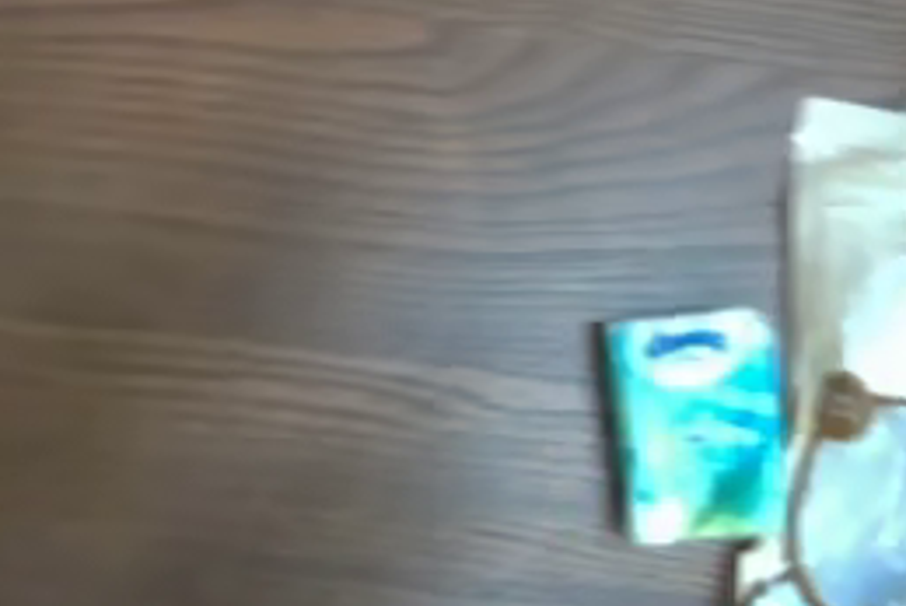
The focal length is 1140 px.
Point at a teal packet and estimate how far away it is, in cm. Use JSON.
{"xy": [687, 362], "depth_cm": 37.7}
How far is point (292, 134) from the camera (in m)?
0.406
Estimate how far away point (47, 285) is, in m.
0.396
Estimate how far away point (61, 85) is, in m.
0.403
